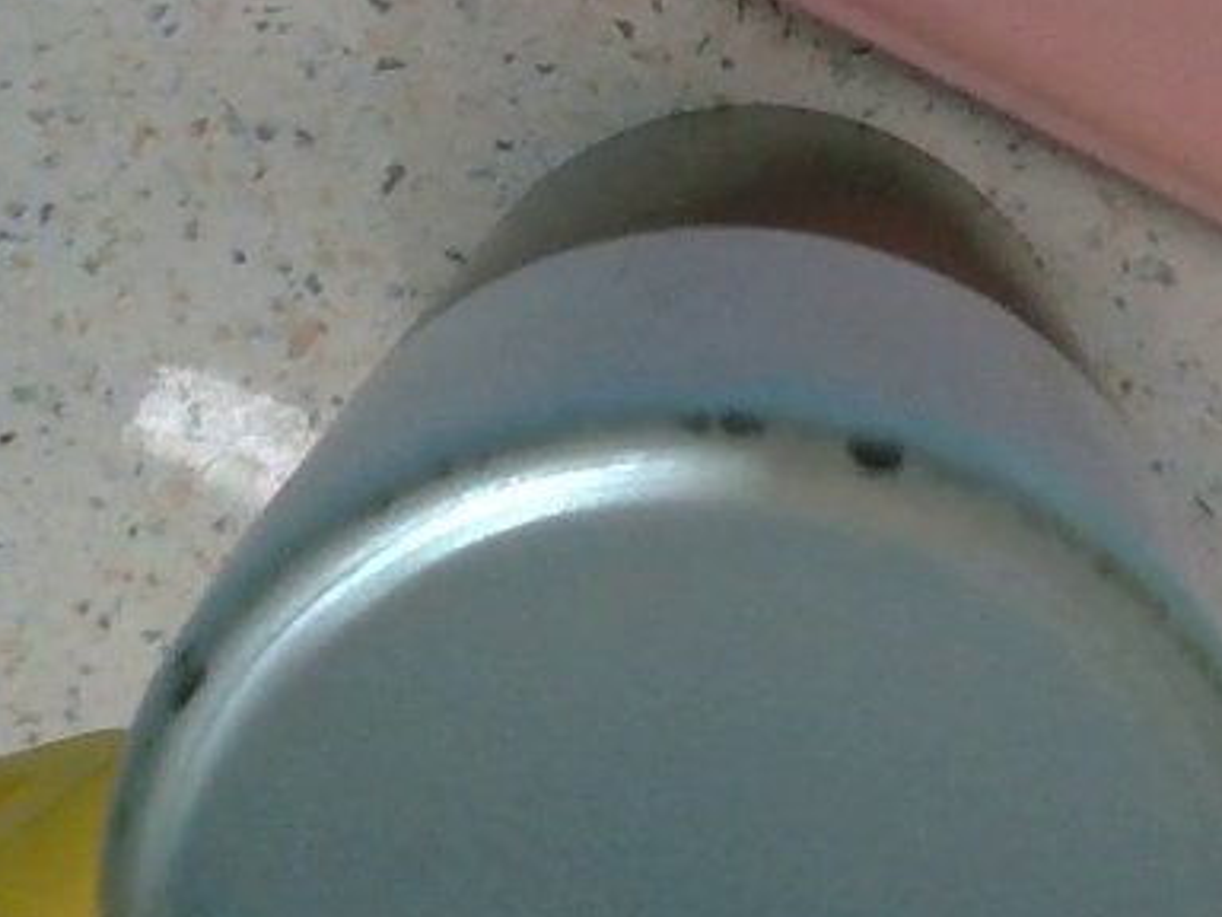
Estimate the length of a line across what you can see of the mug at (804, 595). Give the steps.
Actual size ~ 5.2 cm
Edges: (208, 595), (1188, 595)
Apparent size = 1188 - 208 = 980 px
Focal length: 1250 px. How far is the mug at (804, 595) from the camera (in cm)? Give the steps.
Distance from the camera = focal length * actual size / apparent size = 1250 * 5.2 / 980 = 6.6 cm
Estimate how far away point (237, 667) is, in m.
0.065
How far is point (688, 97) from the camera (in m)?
0.158
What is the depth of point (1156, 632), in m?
0.064
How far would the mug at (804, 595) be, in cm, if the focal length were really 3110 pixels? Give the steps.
Distance from the camera = focal length * actual size / apparent size = 3110 * 5.2 / 980 = 16.5 cm
